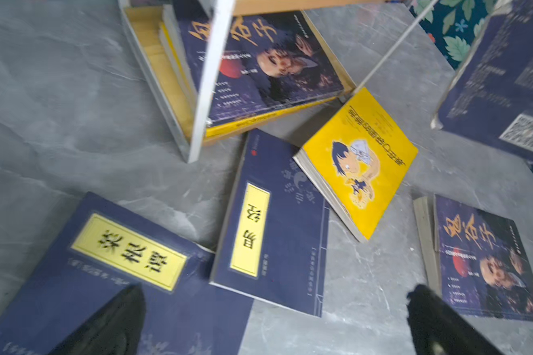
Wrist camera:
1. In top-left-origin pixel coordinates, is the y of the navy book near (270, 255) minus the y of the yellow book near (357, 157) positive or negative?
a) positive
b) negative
a
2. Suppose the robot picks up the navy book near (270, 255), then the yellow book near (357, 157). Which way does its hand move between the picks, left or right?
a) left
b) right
b
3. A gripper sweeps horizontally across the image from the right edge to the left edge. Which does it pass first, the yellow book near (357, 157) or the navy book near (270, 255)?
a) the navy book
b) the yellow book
b
